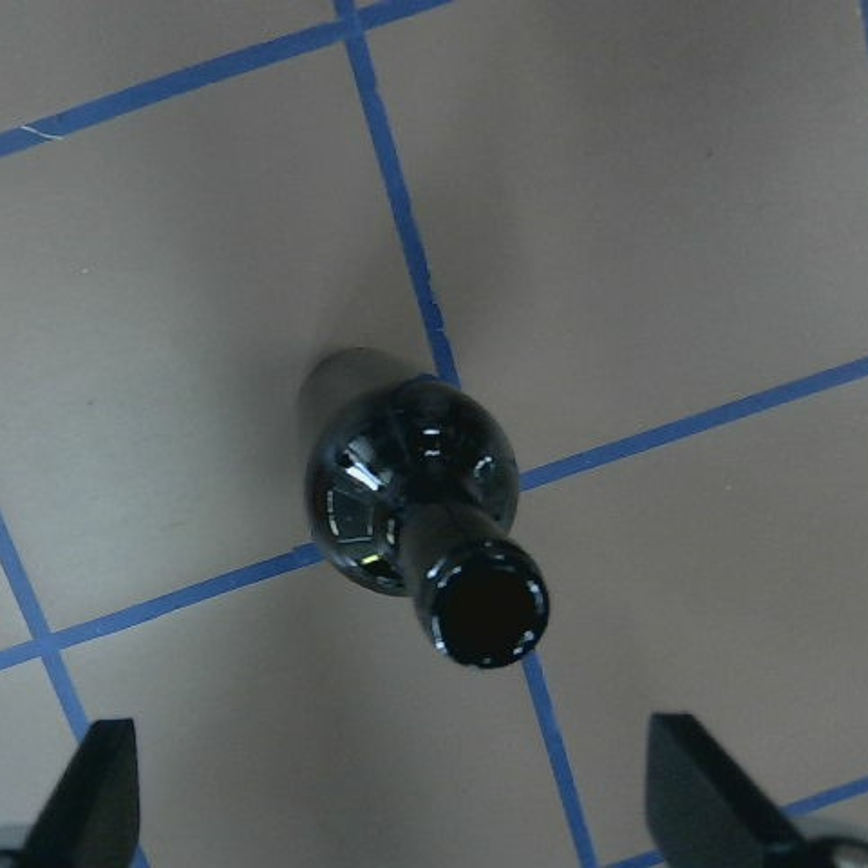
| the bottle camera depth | 0.250 meters |
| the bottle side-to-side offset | 0.014 meters to the right |
